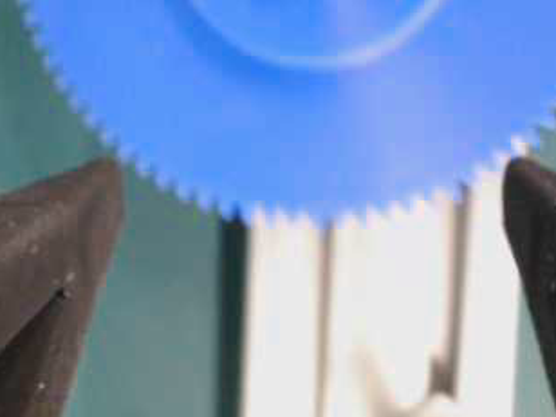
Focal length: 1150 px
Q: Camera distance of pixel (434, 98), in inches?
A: 8.2 in
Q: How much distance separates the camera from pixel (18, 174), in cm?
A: 27.7 cm
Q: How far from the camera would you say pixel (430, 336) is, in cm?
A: 25.4 cm
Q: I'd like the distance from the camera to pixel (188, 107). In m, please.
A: 0.214 m
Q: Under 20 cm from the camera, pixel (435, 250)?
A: no
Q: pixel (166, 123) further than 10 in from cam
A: no
